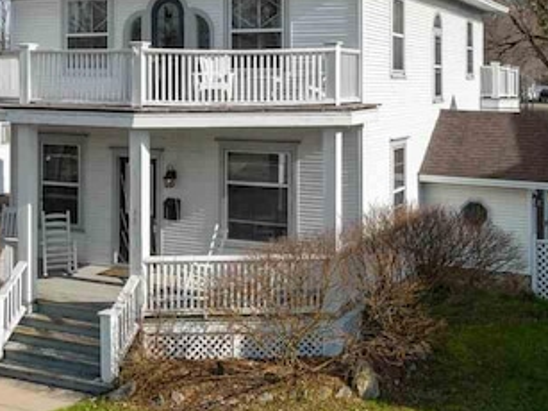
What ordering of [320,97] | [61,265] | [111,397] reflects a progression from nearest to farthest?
[111,397], [320,97], [61,265]

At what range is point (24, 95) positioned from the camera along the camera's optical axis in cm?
1334

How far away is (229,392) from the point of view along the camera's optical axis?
11136 mm

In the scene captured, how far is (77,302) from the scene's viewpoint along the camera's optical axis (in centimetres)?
1335

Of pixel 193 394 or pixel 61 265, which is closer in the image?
pixel 193 394

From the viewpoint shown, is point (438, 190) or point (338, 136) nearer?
point (338, 136)

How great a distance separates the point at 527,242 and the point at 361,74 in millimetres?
5653

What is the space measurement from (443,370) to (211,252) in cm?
456

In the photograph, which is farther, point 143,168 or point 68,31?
point 68,31

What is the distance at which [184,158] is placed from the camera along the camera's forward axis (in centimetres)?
1515

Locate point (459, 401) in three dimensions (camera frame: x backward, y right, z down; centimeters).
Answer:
(-1117, 243, 258)

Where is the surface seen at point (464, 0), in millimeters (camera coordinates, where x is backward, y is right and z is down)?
(-20312, 4598, -4961)

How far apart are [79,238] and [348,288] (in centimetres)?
629

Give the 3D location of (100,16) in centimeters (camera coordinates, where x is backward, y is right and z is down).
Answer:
(-1581, -339, -368)

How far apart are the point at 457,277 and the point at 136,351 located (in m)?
5.72

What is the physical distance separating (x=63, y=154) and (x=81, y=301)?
3.84m

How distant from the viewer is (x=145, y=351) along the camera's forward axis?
459 inches

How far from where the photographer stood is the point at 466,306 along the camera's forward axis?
51.1 feet

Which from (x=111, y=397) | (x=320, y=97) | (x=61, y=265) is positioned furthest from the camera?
(x=61, y=265)

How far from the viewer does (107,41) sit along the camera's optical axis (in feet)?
51.5

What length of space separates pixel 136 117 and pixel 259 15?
12.5 ft

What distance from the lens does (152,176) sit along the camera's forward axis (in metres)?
15.5

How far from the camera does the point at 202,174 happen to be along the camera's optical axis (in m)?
15.1
